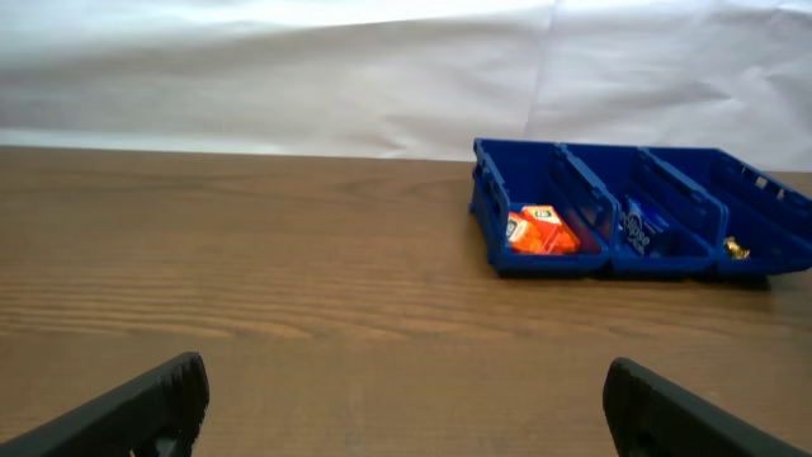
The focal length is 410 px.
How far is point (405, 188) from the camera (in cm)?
52.6
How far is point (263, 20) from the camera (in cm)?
49.7
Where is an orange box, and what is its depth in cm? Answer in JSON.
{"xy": [542, 215], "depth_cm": 40.2}
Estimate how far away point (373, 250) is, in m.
0.408
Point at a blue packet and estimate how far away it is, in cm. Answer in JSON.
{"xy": [647, 229], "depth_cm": 40.1}
